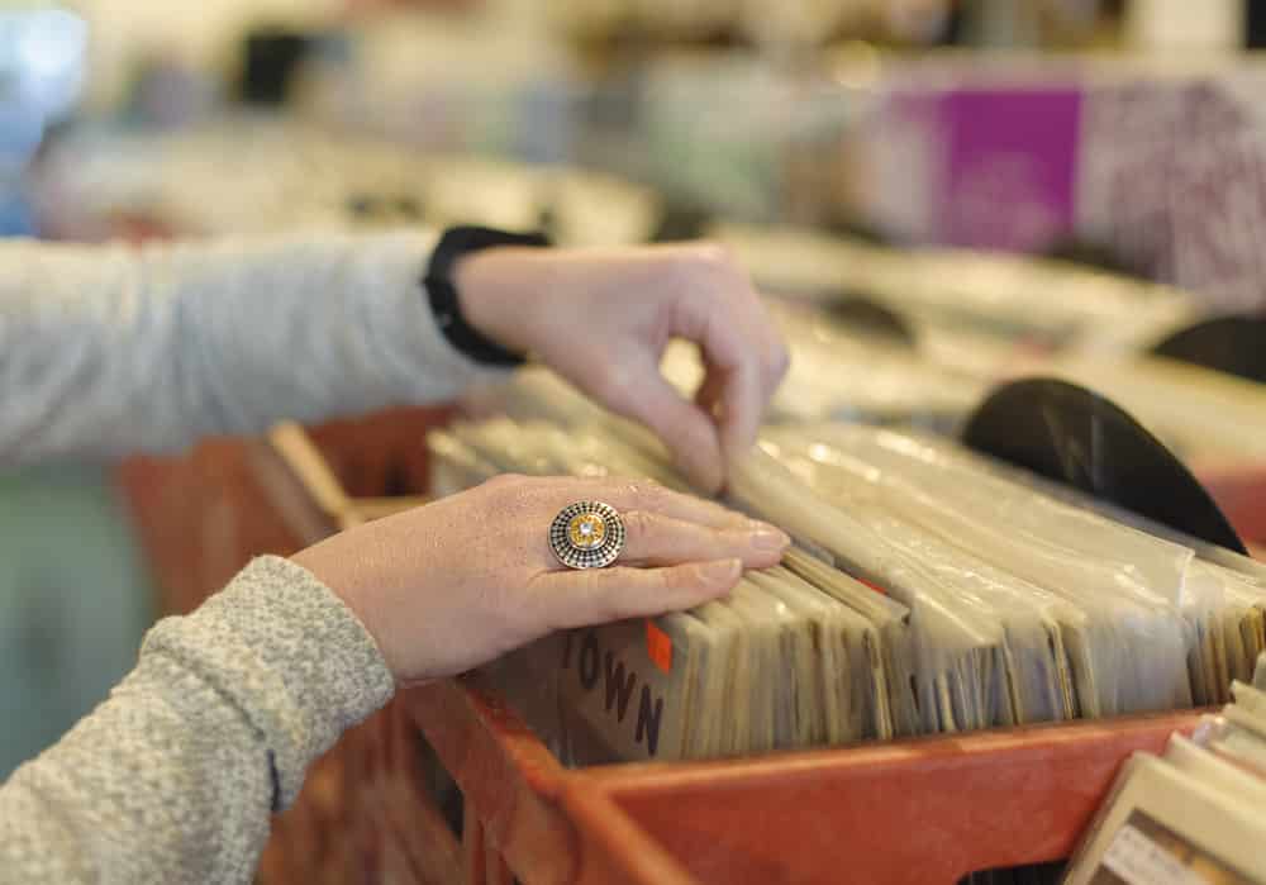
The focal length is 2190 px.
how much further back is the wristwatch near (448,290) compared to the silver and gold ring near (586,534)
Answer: 25.6 cm
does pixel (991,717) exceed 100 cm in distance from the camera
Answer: No
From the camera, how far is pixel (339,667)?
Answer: 68.5 cm
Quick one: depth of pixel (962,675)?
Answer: 68.7 cm
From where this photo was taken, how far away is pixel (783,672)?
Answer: 68.3 cm
